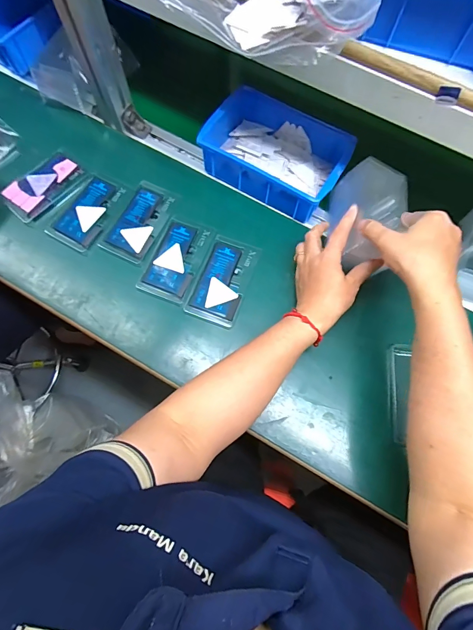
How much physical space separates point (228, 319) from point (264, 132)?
311 millimetres

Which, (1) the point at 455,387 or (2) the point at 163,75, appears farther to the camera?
(2) the point at 163,75

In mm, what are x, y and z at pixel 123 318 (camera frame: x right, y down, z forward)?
(-154, 5, 472)

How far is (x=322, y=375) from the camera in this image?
0.452 metres

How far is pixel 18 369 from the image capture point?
3.407 ft

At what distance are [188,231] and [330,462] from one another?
14.38 inches

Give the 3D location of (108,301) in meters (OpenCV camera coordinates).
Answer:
(-0.176, -0.019, 0.475)

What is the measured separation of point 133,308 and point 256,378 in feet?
0.649

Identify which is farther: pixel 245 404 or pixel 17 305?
pixel 17 305

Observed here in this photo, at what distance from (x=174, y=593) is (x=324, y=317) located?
0.304 metres

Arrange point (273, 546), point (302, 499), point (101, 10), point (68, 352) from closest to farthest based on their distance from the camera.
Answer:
point (273, 546), point (101, 10), point (302, 499), point (68, 352)

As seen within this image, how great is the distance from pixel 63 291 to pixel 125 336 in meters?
0.112

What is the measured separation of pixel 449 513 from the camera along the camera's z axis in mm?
303

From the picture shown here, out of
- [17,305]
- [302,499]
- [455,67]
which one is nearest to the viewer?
[455,67]

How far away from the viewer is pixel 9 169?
54.7cm

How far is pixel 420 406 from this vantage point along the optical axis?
0.336 meters

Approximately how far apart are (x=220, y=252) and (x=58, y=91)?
38.7 centimetres

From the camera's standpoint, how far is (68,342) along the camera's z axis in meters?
1.112

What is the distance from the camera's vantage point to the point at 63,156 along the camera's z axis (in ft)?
1.741

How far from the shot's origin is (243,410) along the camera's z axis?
399 millimetres

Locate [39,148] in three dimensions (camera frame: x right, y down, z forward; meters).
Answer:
(-0.335, -0.283, 0.589)

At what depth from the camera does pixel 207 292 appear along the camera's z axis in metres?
0.481

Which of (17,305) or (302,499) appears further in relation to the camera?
(17,305)
